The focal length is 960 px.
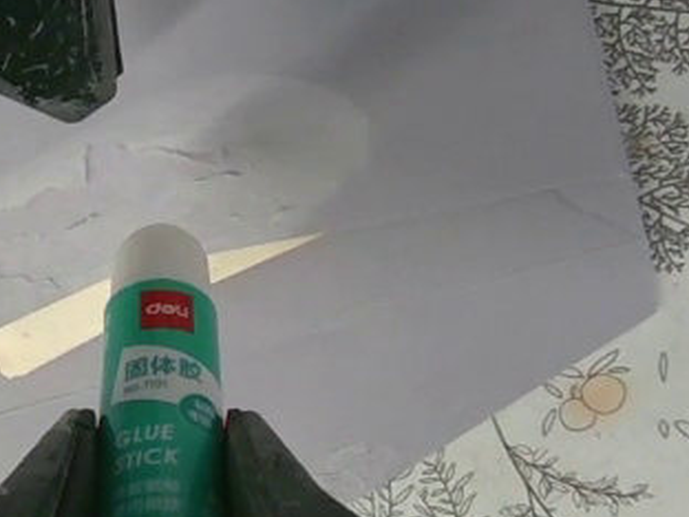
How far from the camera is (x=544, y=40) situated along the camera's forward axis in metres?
0.21

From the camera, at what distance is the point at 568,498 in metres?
0.24

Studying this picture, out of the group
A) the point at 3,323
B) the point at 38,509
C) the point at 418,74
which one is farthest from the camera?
the point at 3,323

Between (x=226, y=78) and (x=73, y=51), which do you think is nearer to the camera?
(x=73, y=51)

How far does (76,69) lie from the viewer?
157 mm

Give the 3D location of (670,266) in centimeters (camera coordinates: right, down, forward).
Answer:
(6.8, 0.2, 22.2)

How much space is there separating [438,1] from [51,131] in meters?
0.09

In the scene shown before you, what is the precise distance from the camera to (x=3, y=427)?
0.24 m

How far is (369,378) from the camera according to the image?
23.3 centimetres

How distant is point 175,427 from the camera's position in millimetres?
133

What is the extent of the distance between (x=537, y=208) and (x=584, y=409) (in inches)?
1.97

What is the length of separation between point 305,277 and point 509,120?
0.06m

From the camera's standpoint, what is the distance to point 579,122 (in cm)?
21.3

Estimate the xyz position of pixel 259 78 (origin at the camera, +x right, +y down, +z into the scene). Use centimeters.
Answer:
(-1.9, -3.9, 21.1)

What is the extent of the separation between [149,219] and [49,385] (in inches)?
2.11

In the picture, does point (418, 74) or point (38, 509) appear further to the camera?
point (418, 74)

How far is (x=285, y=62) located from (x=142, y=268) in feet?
0.23

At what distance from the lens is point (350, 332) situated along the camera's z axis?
23.0 centimetres

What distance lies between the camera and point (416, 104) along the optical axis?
8.37 inches

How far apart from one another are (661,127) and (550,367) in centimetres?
5.8

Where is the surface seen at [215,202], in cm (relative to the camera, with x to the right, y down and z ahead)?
(-3.0, -1.3, 22.1)

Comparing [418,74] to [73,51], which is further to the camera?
[418,74]

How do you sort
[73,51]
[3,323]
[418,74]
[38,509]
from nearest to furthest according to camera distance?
[38,509] < [73,51] < [418,74] < [3,323]
